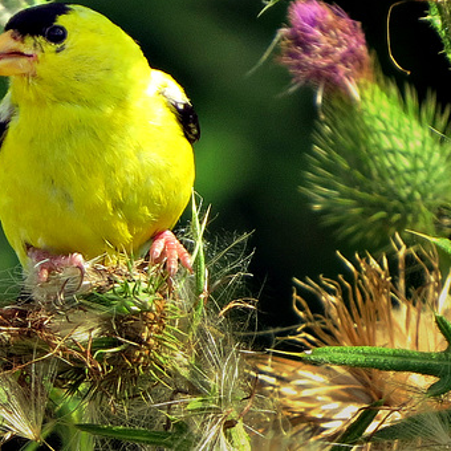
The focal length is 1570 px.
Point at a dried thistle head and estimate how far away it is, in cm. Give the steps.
Pixel: (360, 325)
Edge pixels: (291, 429), (434, 251)
Size in the image = √((434 − 291)² + (429 − 251)²) = 228 px
Physical size ≈ 5.0 cm
Distance from the camera = focal length × physical size / size in the image = 1570 × 5.0 / 228 = 34.4 cm
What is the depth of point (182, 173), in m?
0.35
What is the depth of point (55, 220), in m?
0.34
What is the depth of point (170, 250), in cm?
34.3
